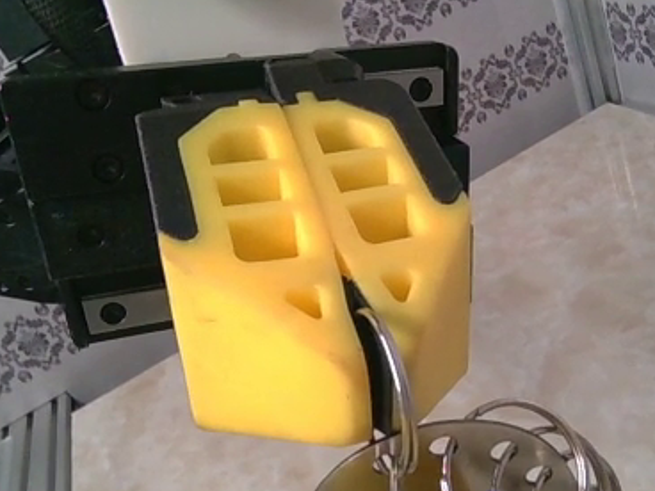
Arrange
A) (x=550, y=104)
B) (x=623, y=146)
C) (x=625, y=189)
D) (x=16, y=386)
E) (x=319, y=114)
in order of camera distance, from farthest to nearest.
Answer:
(x=550, y=104) → (x=16, y=386) → (x=623, y=146) → (x=625, y=189) → (x=319, y=114)

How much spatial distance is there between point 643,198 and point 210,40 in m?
0.57

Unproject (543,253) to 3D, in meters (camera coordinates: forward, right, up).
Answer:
(0.631, 0.199, -0.007)

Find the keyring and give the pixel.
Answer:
(396, 388)

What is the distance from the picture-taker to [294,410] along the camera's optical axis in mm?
101

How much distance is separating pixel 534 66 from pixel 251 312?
818mm

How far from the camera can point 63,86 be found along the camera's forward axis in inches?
5.61

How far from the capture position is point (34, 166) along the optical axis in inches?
5.77

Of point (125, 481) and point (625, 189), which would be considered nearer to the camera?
point (125, 481)

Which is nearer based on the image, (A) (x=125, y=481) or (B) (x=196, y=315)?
(B) (x=196, y=315)

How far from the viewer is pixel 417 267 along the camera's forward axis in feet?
0.34

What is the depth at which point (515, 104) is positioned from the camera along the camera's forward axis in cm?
84.9

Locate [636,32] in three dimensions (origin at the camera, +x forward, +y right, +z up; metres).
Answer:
(0.768, 0.344, 0.237)

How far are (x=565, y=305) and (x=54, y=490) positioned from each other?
0.49 m

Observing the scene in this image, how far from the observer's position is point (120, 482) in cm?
61.9

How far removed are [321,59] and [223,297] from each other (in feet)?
0.23

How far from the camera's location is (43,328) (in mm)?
763

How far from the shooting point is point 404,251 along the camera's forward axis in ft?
0.35
